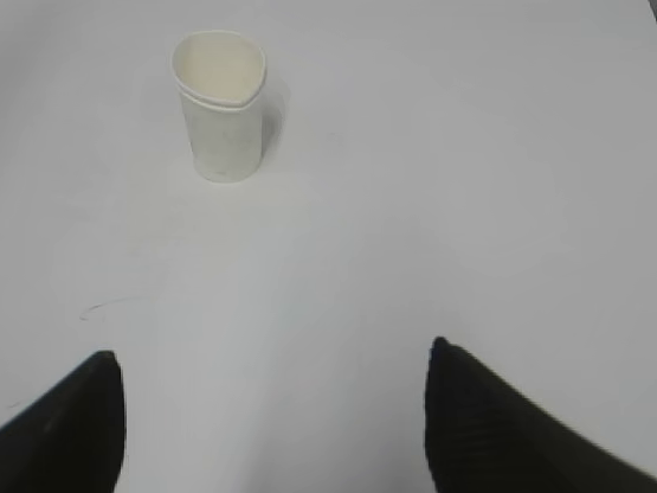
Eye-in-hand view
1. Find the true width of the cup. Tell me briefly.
The physical width of the cup comes out to 55 millimetres.
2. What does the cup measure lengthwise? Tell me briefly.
The longest measurement of the cup is around 107 millimetres.
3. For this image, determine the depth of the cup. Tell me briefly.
The cup has a depth from the camera of 381 millimetres.
